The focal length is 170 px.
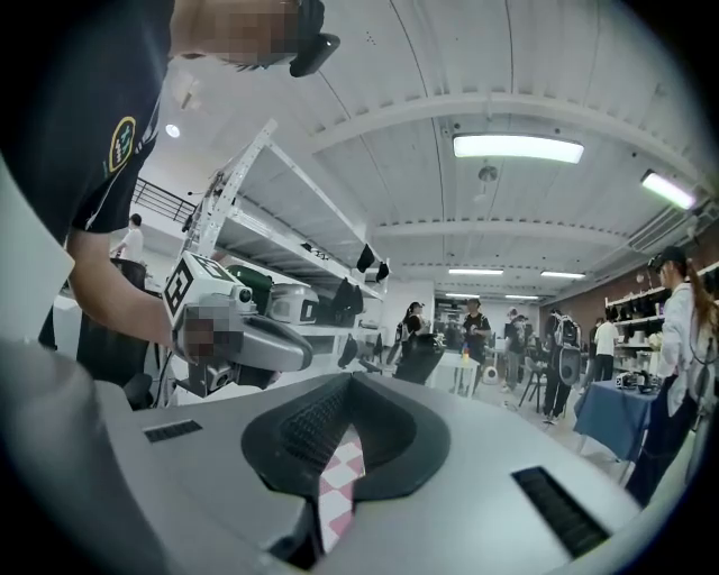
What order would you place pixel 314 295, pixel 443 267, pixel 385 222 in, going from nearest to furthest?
1. pixel 314 295
2. pixel 385 222
3. pixel 443 267

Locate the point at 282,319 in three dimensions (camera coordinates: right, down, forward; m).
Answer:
(-0.465, 0.194, 0.955)

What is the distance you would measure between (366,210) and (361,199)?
27.7cm

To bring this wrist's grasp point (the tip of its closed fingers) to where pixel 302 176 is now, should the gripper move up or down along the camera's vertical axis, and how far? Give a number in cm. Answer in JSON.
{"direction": "up", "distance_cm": 68.7}

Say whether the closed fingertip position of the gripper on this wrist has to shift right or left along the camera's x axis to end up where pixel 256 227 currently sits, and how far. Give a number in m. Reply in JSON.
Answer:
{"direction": "left", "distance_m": 0.438}

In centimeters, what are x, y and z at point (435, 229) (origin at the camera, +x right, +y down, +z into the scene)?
(126.3, -96.9, 265.0)

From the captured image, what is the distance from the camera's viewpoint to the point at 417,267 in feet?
15.329

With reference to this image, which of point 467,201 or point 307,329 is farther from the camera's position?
point 467,201

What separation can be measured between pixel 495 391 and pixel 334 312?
3561 mm

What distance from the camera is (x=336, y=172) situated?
6.564 ft

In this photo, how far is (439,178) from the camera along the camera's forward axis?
1780 mm

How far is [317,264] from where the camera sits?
101.4cm

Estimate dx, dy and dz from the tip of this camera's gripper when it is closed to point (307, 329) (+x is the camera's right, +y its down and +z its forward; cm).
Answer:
(-30.5, 19.8, 85.3)

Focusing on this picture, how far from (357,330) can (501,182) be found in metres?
2.436

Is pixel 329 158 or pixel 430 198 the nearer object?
pixel 329 158

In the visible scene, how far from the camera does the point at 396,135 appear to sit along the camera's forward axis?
53.93 inches

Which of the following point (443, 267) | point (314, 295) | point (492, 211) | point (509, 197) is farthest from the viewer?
point (443, 267)

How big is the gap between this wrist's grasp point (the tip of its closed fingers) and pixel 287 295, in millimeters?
999

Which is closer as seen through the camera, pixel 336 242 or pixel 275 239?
pixel 275 239

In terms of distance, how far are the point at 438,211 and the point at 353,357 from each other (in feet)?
7.998

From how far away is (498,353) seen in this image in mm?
3522

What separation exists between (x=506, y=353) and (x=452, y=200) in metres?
3.986

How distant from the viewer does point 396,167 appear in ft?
5.897

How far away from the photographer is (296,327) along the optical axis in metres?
0.886

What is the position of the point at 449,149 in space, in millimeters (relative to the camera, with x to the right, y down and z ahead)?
(935, -1434, 1366)

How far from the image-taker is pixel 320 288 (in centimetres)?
194.9

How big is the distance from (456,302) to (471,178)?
424.4cm
